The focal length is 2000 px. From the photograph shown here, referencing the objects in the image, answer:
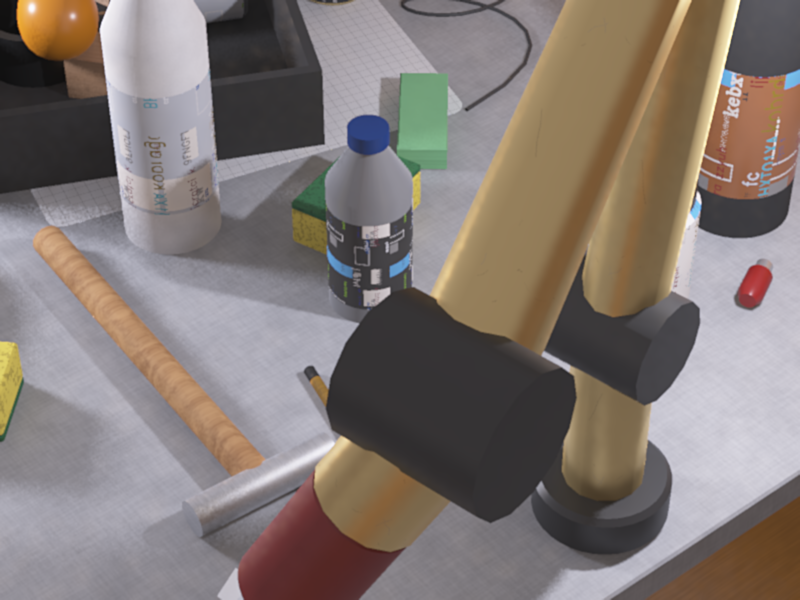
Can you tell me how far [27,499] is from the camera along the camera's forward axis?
136.5 cm

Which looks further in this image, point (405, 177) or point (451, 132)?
point (451, 132)

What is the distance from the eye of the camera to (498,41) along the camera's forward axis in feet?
5.778

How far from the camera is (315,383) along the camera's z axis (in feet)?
4.713

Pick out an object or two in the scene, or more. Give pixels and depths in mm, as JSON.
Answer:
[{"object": "plug", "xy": [755, 283], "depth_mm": 1496}, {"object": "bottle", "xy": [368, 220], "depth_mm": 1425}]

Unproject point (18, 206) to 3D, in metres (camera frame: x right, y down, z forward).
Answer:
(-0.304, -0.074, 1.595)

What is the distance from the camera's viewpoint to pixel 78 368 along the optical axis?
4.788 ft

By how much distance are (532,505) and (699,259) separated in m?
0.295

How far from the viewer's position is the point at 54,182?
161.2 centimetres

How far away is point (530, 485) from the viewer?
837mm

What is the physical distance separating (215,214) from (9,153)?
0.174 meters

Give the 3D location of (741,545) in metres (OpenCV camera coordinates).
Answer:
(0.363, 0.261, 2.132)

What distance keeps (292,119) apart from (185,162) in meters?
0.156

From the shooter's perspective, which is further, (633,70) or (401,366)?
(633,70)

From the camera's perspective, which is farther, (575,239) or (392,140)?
(392,140)

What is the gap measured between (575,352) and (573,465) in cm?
11.1

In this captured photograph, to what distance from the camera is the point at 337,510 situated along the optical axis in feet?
2.790

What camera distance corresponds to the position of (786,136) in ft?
4.943
